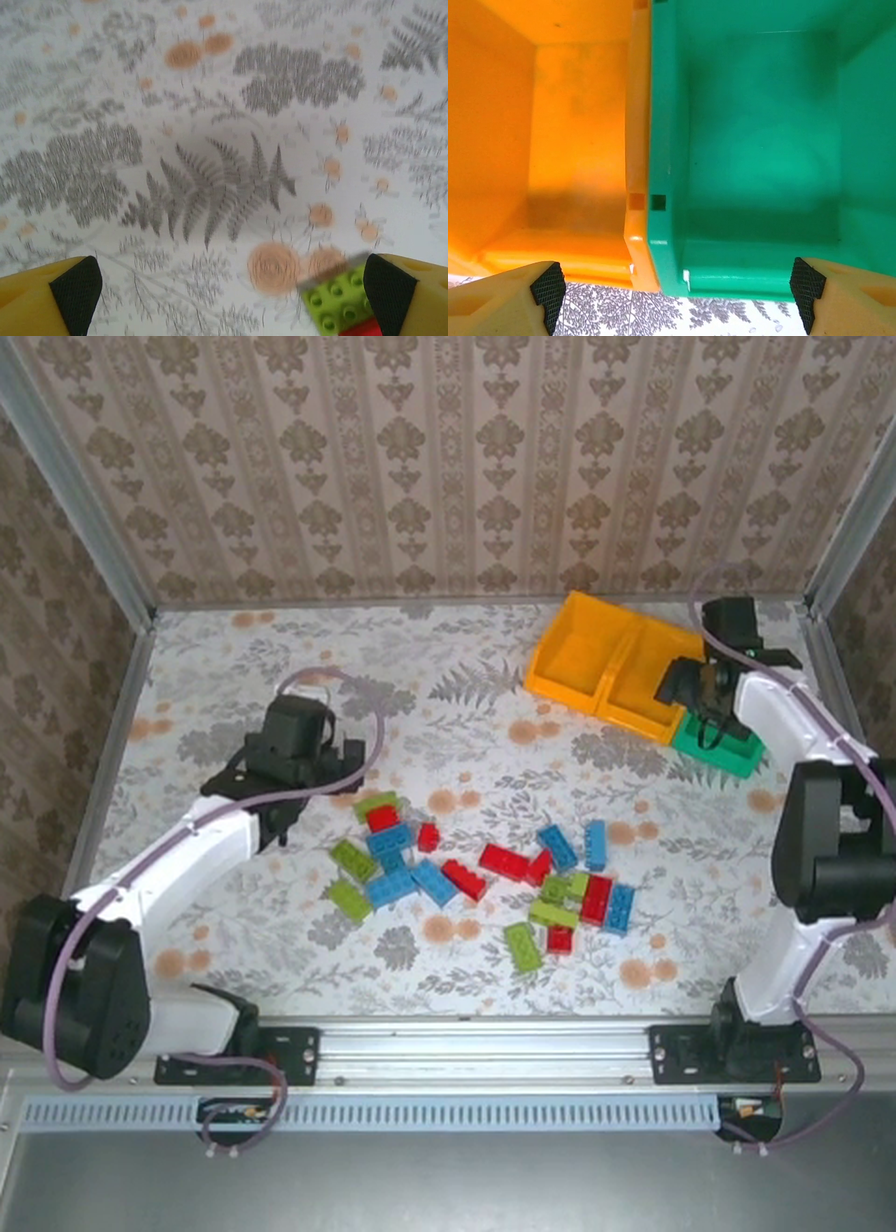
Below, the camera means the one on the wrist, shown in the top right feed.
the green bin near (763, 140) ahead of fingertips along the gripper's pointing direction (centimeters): 10.5
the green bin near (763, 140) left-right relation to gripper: right
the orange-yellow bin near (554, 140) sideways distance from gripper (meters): 0.090 left
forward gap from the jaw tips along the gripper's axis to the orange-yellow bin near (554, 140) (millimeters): 125
